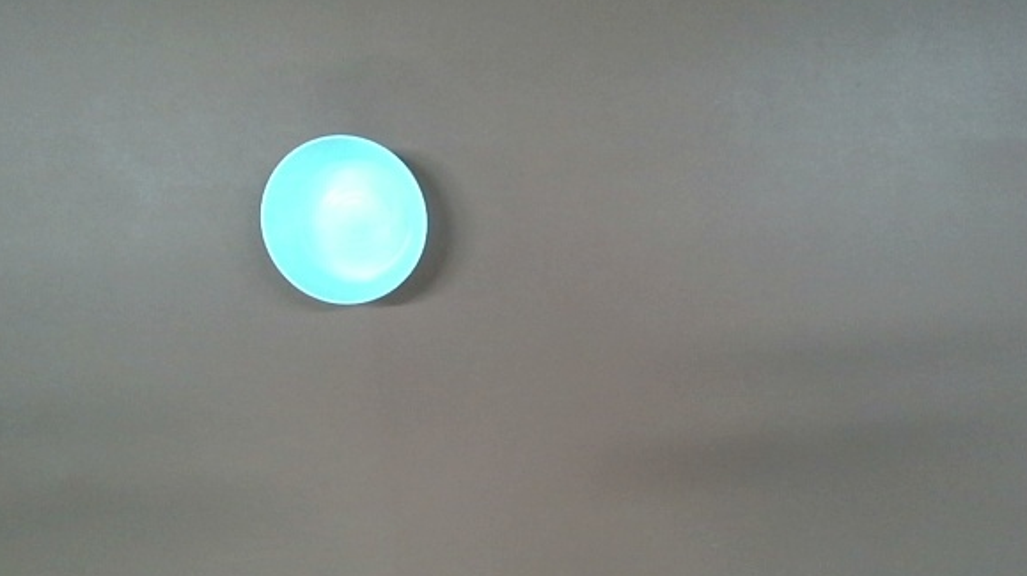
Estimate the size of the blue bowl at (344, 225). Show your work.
Actual span ≈ 12.2 cm
Edge pixels: (344, 135), (344, 303)
Span in the image = 303 - 135 = 168 px
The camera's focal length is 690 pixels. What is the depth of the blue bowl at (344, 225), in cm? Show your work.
Depth = focal length * actual span / span in the image = 690 * 12.2 / 168 = 50.1 cm
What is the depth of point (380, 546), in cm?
59.2
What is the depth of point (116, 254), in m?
0.541
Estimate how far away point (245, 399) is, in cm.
56.6
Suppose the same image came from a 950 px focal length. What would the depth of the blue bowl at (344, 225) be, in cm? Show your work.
Depth = focal length * actual span / span in the image = 950 * 12.2 / 168 = 69.0 cm
